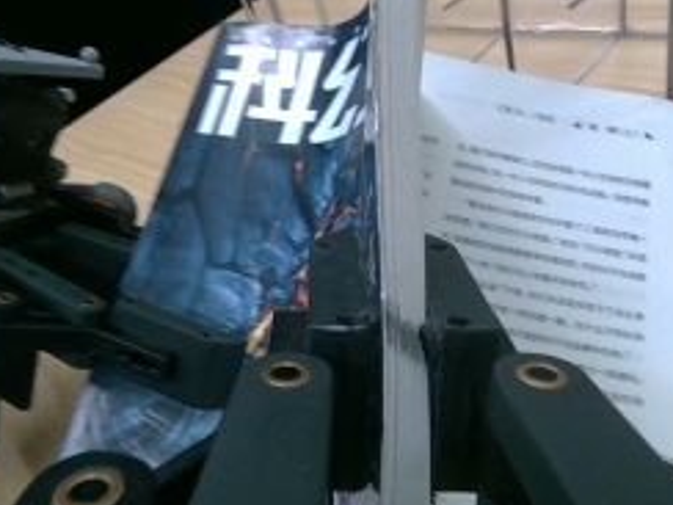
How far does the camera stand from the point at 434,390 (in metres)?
0.074

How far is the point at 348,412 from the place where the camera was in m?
0.077

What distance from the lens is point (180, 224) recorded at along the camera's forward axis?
192 millimetres

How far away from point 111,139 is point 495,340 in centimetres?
49.7

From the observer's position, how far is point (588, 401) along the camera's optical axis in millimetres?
66

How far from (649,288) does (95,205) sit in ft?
0.659

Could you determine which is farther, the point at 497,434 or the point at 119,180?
the point at 119,180

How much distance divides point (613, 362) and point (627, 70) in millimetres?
210

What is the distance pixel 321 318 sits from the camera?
7.8 centimetres

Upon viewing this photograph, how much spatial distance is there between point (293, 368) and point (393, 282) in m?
0.016

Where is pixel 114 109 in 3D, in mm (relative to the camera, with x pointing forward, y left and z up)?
(568, 214, 138)

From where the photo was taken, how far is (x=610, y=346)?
19.0cm

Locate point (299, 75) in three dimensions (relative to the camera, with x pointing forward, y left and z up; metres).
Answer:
(0.195, 0.012, 0.058)

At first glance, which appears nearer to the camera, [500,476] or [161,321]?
[500,476]

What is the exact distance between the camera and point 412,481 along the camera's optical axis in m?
0.070

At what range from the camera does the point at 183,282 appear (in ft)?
0.610

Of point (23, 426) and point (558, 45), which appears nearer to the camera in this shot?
point (23, 426)
